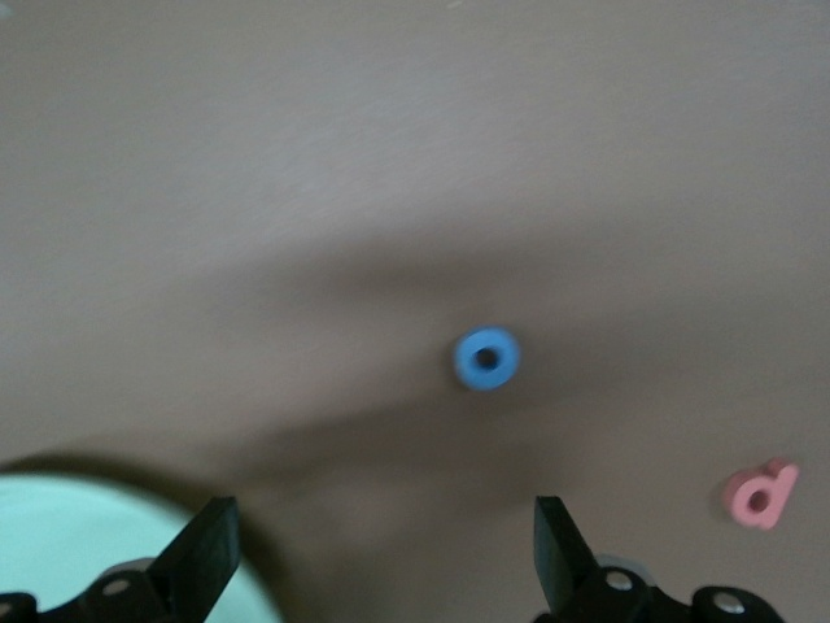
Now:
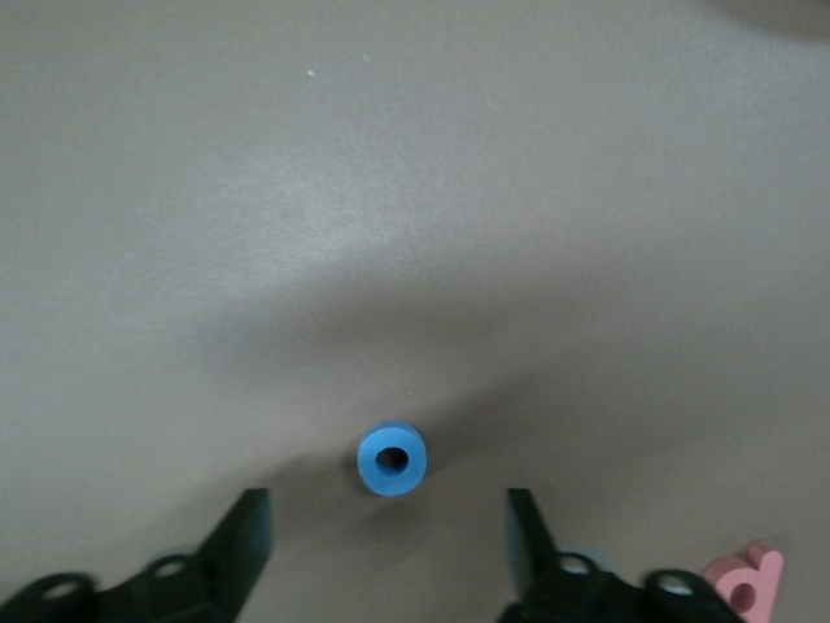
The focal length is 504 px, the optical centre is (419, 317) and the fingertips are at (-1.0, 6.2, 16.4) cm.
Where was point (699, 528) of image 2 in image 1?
[730, 443]
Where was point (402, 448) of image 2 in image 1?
[496, 349]
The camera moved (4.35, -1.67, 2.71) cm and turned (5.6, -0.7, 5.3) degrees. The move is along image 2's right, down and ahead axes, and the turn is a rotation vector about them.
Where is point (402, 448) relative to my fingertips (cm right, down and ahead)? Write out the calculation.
Same point in image 1: (496, 349)
Lens distortion: small
Without the rotation = (496, 349) rotated by (-5.6, 0.7, -5.3) degrees = (508, 391)
Shift in x = 508 - 402 = 106 px
Pixels from centre = 508 - 419 = 89 px
Depth = (focal length * move right - pixels from centre * move ahead) / shift = (504 * 4.35 - 89 * 2.71) / 106 = (2192.4 - 241.19) / 106 = 1951.21 / 106 = 18.4 cm
Right of the camera = (x - centre x) * depth / focal length = (402 - 419) * 18.4 / 504 = -0.6 cm
Down from the camera = (y - centre y) * depth / focal length = (448 - 317) * 18.4 / 504 = 4.8 cm
Offset = (right, down, depth) - fingertips = (-0.6, 4.8, 18.4) - (-1.0, 6.2, 16.4) = (0.4, -1.4, 2.0) cm
Is that point where the fingertips would close? no
